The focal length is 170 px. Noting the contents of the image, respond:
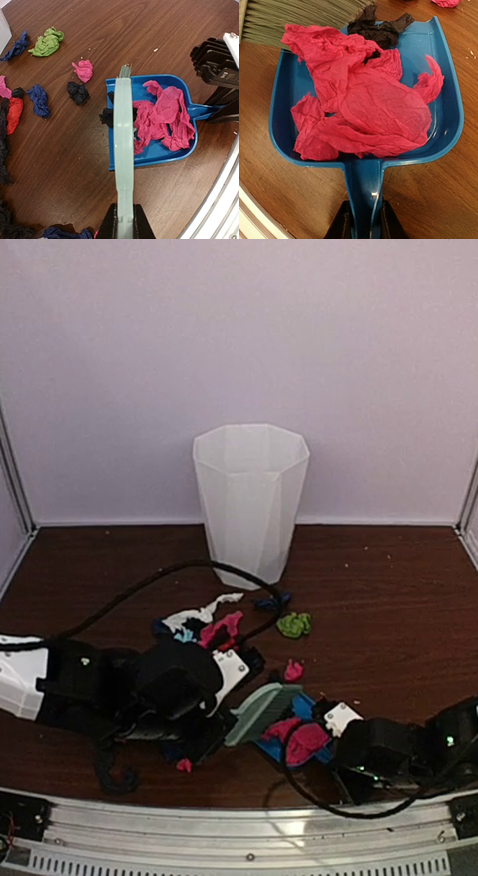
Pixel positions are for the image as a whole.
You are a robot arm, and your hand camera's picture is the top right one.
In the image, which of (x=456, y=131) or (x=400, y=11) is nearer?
(x=456, y=131)

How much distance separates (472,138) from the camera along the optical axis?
0.327 ft

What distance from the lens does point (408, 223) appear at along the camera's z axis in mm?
95

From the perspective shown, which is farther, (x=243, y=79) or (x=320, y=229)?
(x=243, y=79)

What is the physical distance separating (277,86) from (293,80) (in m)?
0.017

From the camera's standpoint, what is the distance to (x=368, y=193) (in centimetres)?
8.0

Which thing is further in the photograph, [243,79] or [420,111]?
[243,79]

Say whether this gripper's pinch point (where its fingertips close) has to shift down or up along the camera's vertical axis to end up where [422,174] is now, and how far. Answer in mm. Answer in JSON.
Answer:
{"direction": "up", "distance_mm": 19}

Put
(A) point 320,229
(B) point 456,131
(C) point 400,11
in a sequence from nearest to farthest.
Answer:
(B) point 456,131
(A) point 320,229
(C) point 400,11

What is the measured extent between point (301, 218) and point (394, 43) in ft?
0.458

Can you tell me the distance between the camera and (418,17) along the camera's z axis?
0.396 feet

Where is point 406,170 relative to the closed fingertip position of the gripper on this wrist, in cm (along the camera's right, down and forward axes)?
(2.6, -2.2, 0.9)

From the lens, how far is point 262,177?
0.110 metres

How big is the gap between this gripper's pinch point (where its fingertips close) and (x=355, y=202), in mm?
20

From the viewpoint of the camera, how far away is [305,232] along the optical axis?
100 mm

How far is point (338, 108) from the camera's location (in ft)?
0.290

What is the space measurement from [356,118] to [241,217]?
0.136 metres

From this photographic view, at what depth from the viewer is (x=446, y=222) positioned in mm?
91

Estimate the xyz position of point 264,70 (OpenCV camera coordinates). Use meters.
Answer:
(-0.081, -0.042, 0.126)

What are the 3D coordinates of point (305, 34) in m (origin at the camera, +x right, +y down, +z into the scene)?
(-0.028, -0.045, 0.078)

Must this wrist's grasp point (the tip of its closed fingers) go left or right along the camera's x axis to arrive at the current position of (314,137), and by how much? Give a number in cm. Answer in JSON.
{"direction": "left", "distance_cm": 2.7}

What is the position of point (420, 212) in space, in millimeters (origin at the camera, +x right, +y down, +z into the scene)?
(41, 62, 95)

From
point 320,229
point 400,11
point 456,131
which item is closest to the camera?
point 456,131

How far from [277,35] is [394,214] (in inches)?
4.83

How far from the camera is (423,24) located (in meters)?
0.111

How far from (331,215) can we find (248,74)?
13.7 cm
